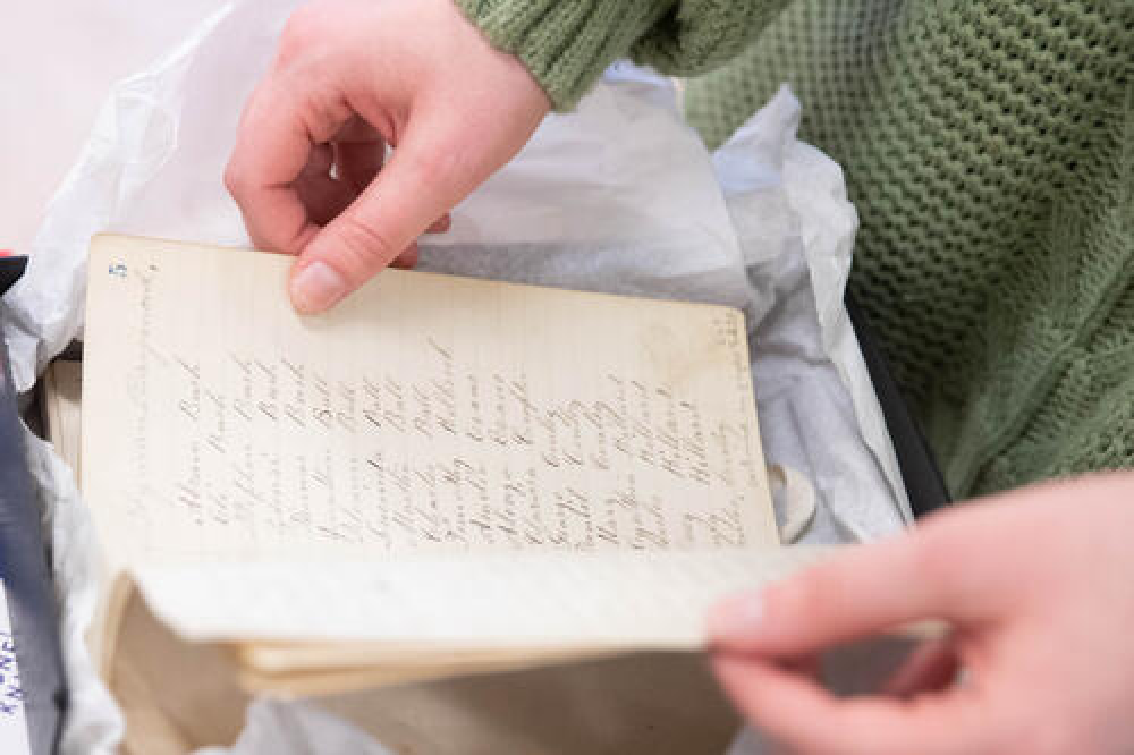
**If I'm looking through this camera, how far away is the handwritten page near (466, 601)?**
41.2 cm

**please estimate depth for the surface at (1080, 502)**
40.1 cm

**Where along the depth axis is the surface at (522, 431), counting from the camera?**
60.0 cm

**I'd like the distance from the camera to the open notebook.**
57.3 cm

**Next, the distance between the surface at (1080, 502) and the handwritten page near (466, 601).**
14.3 cm

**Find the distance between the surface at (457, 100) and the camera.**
59.1 cm

